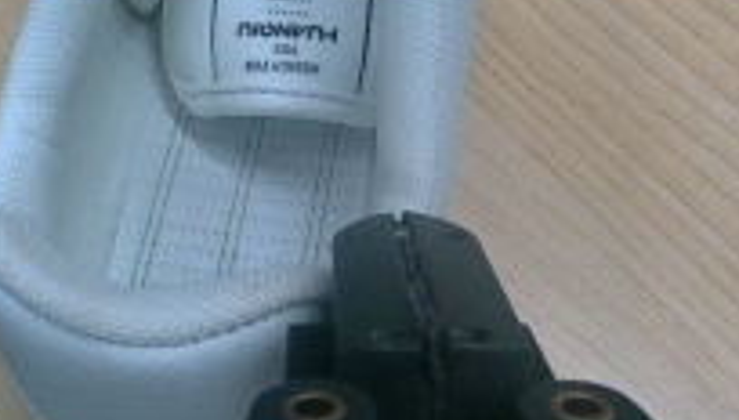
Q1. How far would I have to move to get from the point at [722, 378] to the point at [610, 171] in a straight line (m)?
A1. Roughly 0.059 m.

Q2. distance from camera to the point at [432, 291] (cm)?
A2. It's roughly 9.3 cm from the lens.

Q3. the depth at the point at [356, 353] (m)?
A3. Close to 0.081 m.

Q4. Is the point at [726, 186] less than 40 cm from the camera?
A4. Yes.

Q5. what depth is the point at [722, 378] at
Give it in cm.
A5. I'd say 19.0 cm.

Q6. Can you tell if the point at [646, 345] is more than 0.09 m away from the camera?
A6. Yes.

